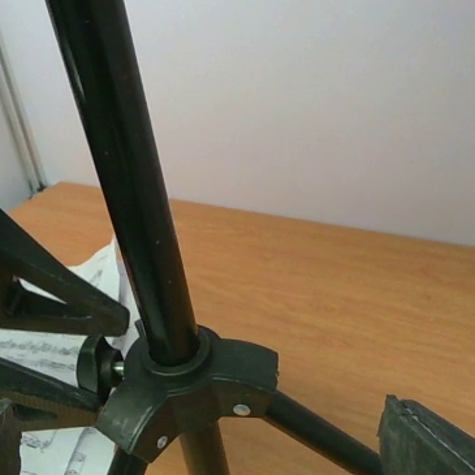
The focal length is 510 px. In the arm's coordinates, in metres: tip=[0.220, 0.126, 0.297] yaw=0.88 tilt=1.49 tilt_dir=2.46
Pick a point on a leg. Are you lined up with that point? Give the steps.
Leg: at (203, 448)
Spot straight below the gripper: below the image
Offset right in the image ~ -0.011 m
Offset up in the image ~ 0.076 m
Image right, in the arm's axes = (cos(yaw), sin(yaw)) = (cos(0.88), sin(0.88)) = (0.637, 0.771)
Image up, in the arm's axes = (-sin(yaw), cos(yaw)) = (-0.771, 0.637)
Move = offset right * image right + offset up * image up = -0.011 * (0.637, 0.771) + 0.076 * (-0.771, 0.637) = (-0.066, 0.040) m
Target = tip + move = (0.220, 0.126) + (-0.066, 0.040) = (0.154, 0.166) m
Length of the move = sqrt((-0.066)**2 + 0.040**2) = 0.077 m
Lined up (within 0.02 m)? 0.077 >= 0.02, so no
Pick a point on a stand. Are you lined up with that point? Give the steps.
Stand: at (189, 376)
Spot straight below the gripper: below the image
Offset right in the image ~ -0.009 m
Offset up in the image ~ 0.068 m
Image right, in the arm's axes = (cos(yaw), sin(yaw)) = (cos(0.88), sin(0.88)) = (0.637, 0.771)
Image up, in the arm's axes = (-sin(yaw), cos(yaw)) = (-0.771, 0.637)
Move = offset right * image right + offset up * image up = -0.009 * (0.637, 0.771) + 0.068 * (-0.771, 0.637) = (-0.058, 0.036) m
Target = tip + move = (0.220, 0.126) + (-0.058, 0.036) = (0.162, 0.162) m
Length of the move = sqrt((-0.058)**2 + 0.036**2) = 0.068 m
Lined up (within 0.02 m)? 0.068 >= 0.02, so no
